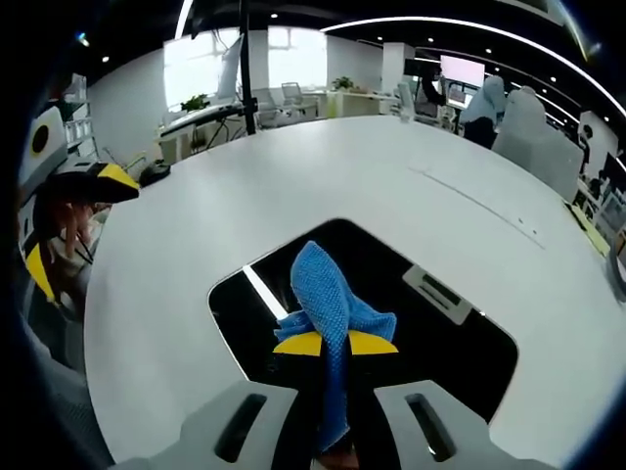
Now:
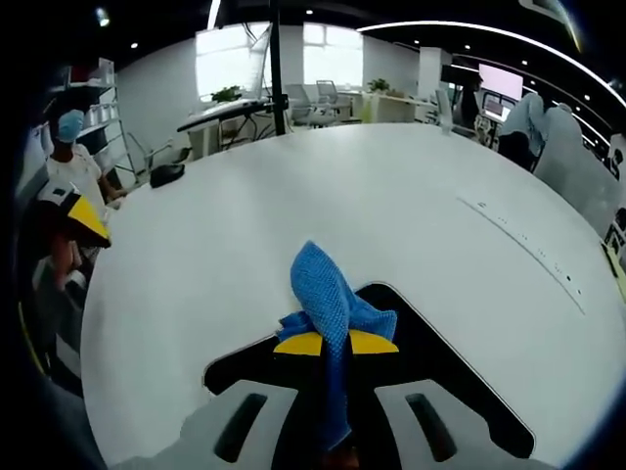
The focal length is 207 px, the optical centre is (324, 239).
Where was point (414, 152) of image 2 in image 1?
[371, 138]
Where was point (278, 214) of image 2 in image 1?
[259, 190]
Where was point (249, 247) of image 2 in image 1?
[240, 212]
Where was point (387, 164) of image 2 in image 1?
[347, 149]
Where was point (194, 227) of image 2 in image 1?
[190, 208]
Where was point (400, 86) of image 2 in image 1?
[364, 83]
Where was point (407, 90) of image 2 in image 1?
[371, 86]
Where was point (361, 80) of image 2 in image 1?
[325, 80]
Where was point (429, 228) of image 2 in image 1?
[381, 188]
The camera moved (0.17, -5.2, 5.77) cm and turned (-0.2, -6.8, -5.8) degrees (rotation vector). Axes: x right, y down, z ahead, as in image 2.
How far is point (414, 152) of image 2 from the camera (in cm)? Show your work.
In image 1: (371, 138)
Lens distortion: too large to triangulate
Depth by eye: about 41.4 cm
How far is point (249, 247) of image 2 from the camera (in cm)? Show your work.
In image 1: (240, 212)
Lens distortion: too large to triangulate
Depth by eye: about 19.9 cm
